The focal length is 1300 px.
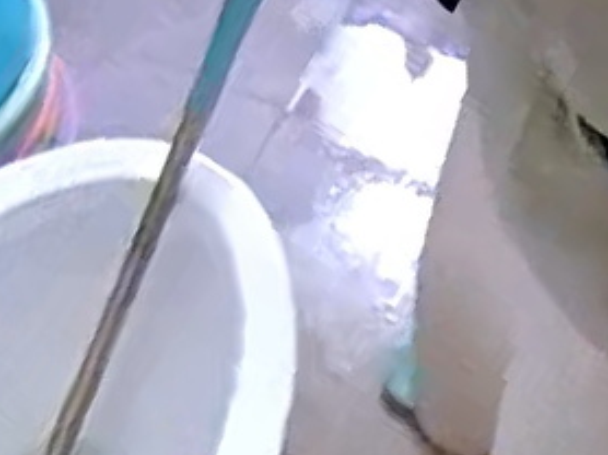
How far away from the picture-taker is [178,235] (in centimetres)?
100.3

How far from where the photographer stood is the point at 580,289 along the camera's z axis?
0.502 meters

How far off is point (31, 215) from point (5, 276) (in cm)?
5.2

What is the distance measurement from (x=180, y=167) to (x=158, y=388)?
0.172 metres

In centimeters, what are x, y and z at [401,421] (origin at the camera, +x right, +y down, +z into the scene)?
(9.8, 19.4, 130.3)

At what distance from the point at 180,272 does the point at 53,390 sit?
13.9cm

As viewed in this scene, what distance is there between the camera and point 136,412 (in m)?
1.000

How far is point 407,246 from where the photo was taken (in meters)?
1.410

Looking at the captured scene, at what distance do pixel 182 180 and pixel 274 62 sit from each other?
0.115 meters

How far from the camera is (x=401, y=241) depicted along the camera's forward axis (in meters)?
1.406

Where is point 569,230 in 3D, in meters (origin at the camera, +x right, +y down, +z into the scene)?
(0.097, 0.001, 0.483)

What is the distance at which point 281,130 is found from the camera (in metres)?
1.020

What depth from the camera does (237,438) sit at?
0.894 m

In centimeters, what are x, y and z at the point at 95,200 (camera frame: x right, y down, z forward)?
(-16.5, -2.2, 102.8)

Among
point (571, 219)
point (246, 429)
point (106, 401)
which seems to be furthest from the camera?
point (106, 401)

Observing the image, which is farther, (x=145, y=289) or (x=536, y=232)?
(x=145, y=289)

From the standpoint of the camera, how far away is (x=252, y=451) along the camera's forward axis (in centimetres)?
88.2

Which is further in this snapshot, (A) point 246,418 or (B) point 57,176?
(B) point 57,176

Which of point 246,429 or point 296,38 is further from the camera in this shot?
point 296,38

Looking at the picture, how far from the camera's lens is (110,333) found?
0.992 m

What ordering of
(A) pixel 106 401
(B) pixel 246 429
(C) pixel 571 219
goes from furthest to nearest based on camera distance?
(A) pixel 106 401 → (B) pixel 246 429 → (C) pixel 571 219

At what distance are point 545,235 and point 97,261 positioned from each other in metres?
0.598

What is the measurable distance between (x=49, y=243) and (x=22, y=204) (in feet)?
0.125
